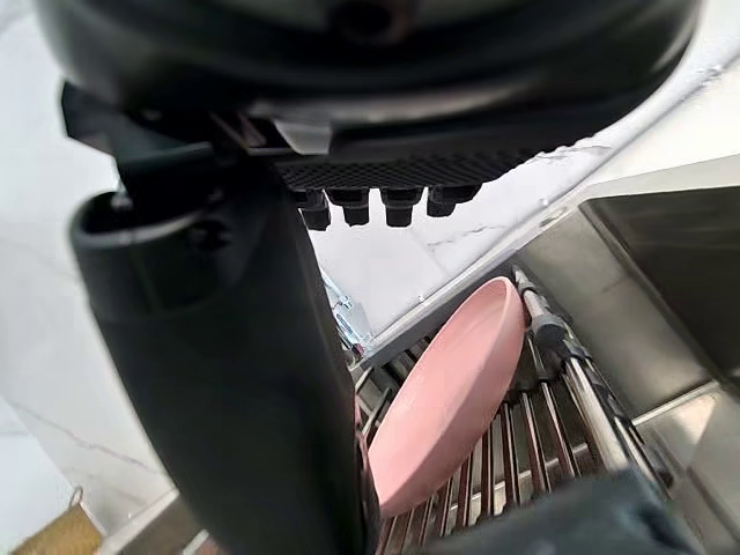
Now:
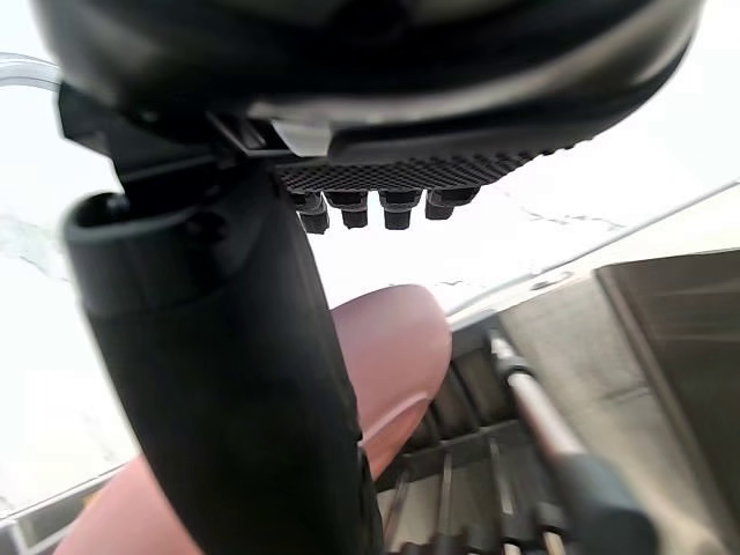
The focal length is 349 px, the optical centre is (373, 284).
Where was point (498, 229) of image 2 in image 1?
[509, 176]
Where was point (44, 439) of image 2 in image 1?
hidden
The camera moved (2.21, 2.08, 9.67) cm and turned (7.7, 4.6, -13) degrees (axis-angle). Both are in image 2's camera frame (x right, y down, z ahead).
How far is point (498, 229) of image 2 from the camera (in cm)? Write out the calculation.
Match in image 1: (509, 176)
Lens distortion: small
With the camera's turn undone = (509, 176) rotated by (-7.7, -4.6, 13) degrees = (489, 256)
Disparity in y = 256 - 229 = 27 px
Pixels from centre = 256 - 284 = -28 px
Depth = (focal length * move down - pixels from centre * move ahead) / disparity = (349 * 2.08 - (-28) * 9.67) / 27 = (725.92 - (-270.76)) / 27 = 996.68 / 27 = 36.9 cm
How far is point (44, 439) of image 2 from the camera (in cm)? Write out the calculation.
Match in image 1: hidden, so can't triangulate
Estimated depth: about 54.6 cm
